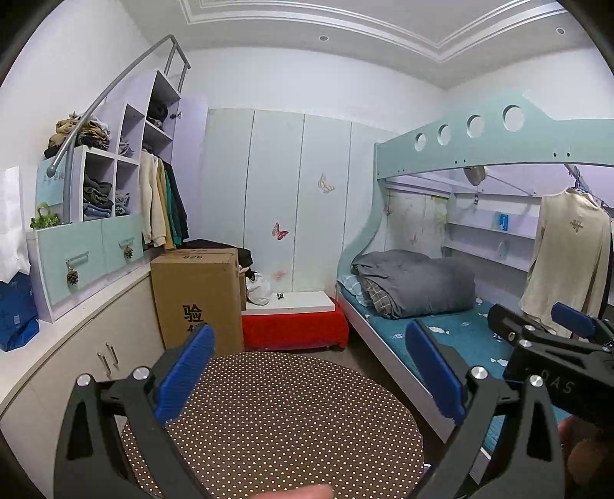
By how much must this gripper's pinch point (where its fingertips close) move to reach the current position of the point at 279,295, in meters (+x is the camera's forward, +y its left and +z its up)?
(1.708, 0.231, -0.271)

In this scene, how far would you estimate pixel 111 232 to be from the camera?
76.7cm

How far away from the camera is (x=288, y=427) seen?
0.361 metres

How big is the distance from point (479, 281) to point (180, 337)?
2.341 meters

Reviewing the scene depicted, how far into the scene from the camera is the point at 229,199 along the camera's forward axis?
168.6 centimetres

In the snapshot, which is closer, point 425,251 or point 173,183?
point 173,183

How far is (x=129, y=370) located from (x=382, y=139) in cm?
235.1

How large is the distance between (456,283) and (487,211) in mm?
778

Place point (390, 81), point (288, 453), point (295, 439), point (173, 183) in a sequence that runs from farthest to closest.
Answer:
point (390, 81), point (173, 183), point (295, 439), point (288, 453)

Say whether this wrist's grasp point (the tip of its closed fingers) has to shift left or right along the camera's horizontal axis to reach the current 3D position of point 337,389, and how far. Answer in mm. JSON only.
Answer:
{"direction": "right", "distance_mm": 66}

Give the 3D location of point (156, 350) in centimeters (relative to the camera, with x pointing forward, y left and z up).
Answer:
(100.9, 82.0, -50.8)

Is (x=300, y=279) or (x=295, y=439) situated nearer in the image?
(x=295, y=439)

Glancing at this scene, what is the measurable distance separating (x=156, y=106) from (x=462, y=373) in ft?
6.136

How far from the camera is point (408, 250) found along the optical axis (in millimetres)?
2074

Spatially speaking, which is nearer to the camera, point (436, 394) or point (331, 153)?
point (436, 394)

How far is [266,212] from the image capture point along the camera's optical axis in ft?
5.802

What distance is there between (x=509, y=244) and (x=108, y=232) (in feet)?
8.245

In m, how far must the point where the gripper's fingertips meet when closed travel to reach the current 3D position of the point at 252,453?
0.352

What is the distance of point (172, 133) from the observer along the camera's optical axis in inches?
54.41

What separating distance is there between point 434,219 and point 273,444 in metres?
2.297

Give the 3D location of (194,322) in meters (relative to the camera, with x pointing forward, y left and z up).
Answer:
(1.105, 0.600, -0.347)

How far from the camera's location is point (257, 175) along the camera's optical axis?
1695 mm

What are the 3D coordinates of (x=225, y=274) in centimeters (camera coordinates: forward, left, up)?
(108.9, 40.1, -8.7)

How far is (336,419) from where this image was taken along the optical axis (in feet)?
1.247

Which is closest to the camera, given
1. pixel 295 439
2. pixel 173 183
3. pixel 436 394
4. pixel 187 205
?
pixel 436 394

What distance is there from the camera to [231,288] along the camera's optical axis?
111.8 cm

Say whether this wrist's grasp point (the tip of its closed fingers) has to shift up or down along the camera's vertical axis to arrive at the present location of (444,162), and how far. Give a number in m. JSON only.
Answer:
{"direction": "up", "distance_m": 0.539}
